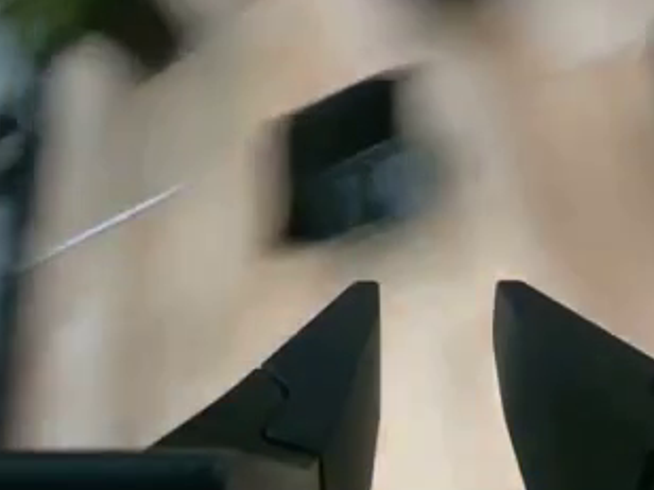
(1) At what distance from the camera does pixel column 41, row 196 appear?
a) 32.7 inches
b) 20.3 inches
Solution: b) 20.3 inches
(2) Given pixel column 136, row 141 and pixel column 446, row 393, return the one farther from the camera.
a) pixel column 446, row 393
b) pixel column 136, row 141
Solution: b) pixel column 136, row 141
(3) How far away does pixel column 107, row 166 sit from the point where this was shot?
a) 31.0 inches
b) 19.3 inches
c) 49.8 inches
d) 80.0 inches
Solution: b) 19.3 inches
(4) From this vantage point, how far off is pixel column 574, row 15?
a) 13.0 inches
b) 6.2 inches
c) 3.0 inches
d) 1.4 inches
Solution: a) 13.0 inches
